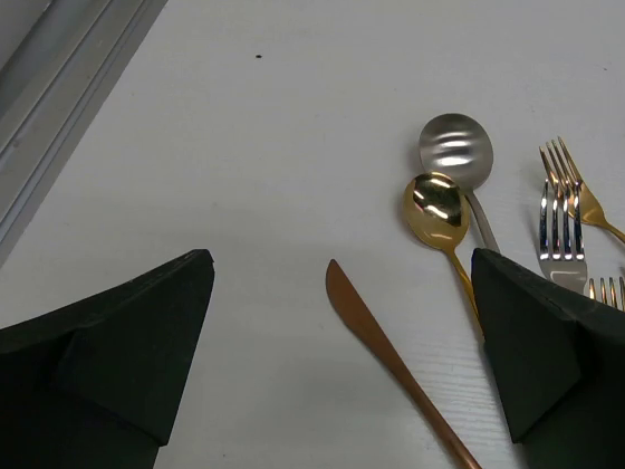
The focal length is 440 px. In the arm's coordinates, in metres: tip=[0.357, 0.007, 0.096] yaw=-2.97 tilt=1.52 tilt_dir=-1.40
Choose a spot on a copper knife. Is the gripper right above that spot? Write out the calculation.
Copper knife: at (385, 350)
Where the gripper would land: (338, 344)
Error right in the picture ≈ 0.024 m
Error up in the picture ≈ -0.003 m
Picture right, in the arm's axes = (cos(yaw), sin(yaw)) = (cos(-2.97), sin(-2.97)) = (-0.985, -0.171)
Picture up, in the arm's axes = (-sin(yaw), cos(yaw)) = (0.171, -0.985)
Move = error right × picture right + error up × picture up = 0.024 × (-0.985, -0.171) + (-0.003) × (0.171, -0.985) = (-0.024, -0.001) m
New position = tip + move = (0.357, 0.007) + (-0.024, -0.001) = (0.333, 0.006) m
Length of the move = √((-0.024)² + (-0.001)²) = 0.024 m
Lined up (within 0.02 m)? 0.024 ≥ 0.02, so no
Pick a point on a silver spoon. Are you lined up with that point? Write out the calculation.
Silver spoon: at (453, 146)
Where the gripper would land: (338, 344)
Error right in the picture ≈ 0.068 m
Error up in the picture ≈ 0.112 m
Picture right, in the arm's axes = (cos(yaw), sin(yaw)) = (cos(-2.97), sin(-2.97)) = (-0.985, -0.171)
Picture up, in the arm's axes = (-sin(yaw), cos(yaw)) = (0.171, -0.985)
Move = error right × picture right + error up × picture up = 0.068 × (-0.985, -0.171) + 0.112 × (0.171, -0.985) = (-0.048, -0.122) m
New position = tip + move = (0.357, 0.007) + (-0.048, -0.122) = (0.309, -0.115) m
Length of the move = √((-0.048)² + (-0.122)²) = 0.131 m
Lined up (within 0.02 m)? 0.131 ≥ 0.02, so no
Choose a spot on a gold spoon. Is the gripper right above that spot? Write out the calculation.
Gold spoon: at (434, 210)
Where the gripper would land: (338, 344)
Error right in the picture ≈ 0.052 m
Error up in the picture ≈ 0.067 m
Picture right, in the arm's axes = (cos(yaw), sin(yaw)) = (cos(-2.97), sin(-2.97)) = (-0.985, -0.171)
Picture up, in the arm's axes = (-sin(yaw), cos(yaw)) = (0.171, -0.985)
Move = error right × picture right + error up × picture up = 0.052 × (-0.985, -0.171) + 0.067 × (0.171, -0.985) = (-0.040, -0.075) m
New position = tip + move = (0.357, 0.007) + (-0.040, -0.075) = (0.317, -0.068) m
Length of the move = √((-0.040)² + (-0.075)²) = 0.085 m
Lined up (within 0.02 m)? 0.085 ≥ 0.02, so no
